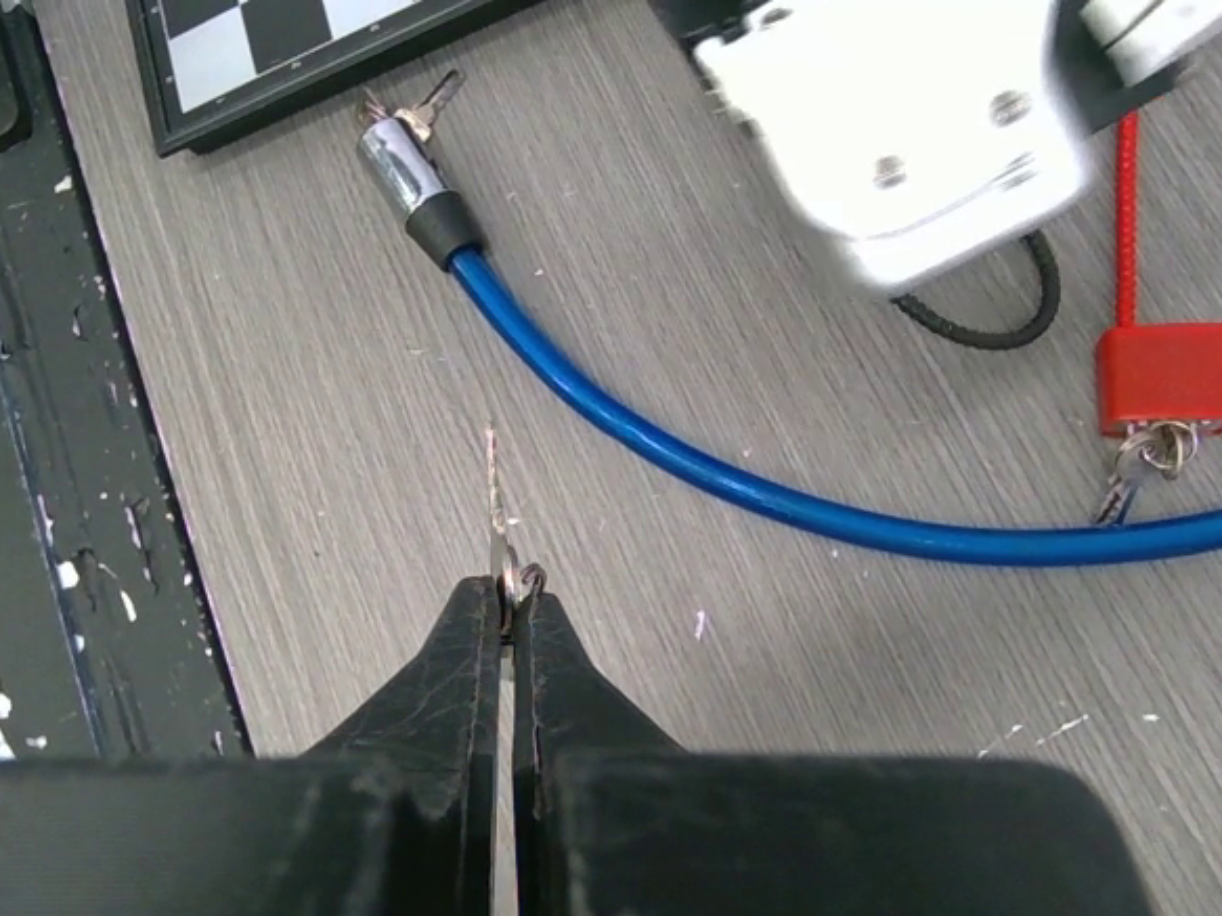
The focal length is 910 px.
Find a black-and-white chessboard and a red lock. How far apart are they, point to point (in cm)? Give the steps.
Black-and-white chessboard: at (244, 57), depth ≈ 36.9 cm
Red lock: at (1168, 372), depth ≈ 26.7 cm
Gap across the image ≈ 33.9 cm
Depth gap = 36.9 − 26.7 = 10.2 cm
Straight-line distance = √(gap across the image² + depth gap²) = √(33.9² + 10.2²) = 35.4 cm
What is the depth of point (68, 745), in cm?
36.6
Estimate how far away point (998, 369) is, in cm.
29.7
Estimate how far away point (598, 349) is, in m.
0.33
